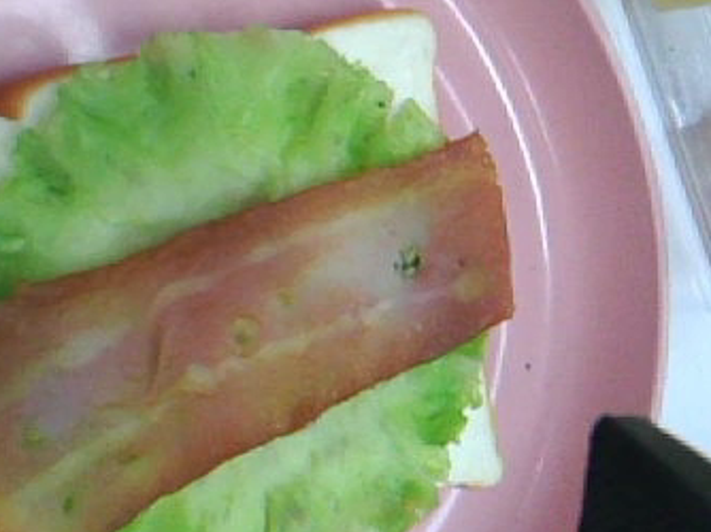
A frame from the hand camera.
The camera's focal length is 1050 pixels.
Along the viewing direction, how far away is point column 494, row 111?
(1) 100.2 centimeters
(2) 40.9 centimeters
(3) 64.0 centimeters
(4) 26.2 centimeters
4
What distance is point column 43, row 143 from the camera at?
(1) 17.8 centimeters
(2) 8.5 centimeters
(3) 12.3 centimeters
1
Depth comparison between point column 673, row 258 and point column 7, row 367: which is farther?
(1) point column 673, row 258
(2) point column 7, row 367
1
Find the depth of point column 467, row 11.
(1) 25.1 centimeters
(2) 41.3 centimeters
1
Estimate depth: point column 543, row 450.
(1) 26.6 centimeters
(2) 78.3 centimeters
(3) 15.5 centimeters
(4) 45.7 centimeters
1
Estimate the distance that separates point column 494, row 111 and point column 7, row 367.
(1) 14.2 centimeters
(2) 21.7 centimeters
(3) 33.2 centimeters
1
So how far away from us is point column 437, row 175 in this picture?
(1) 33.4 centimeters
(2) 21.9 centimeters
(3) 51.0 centimeters
2
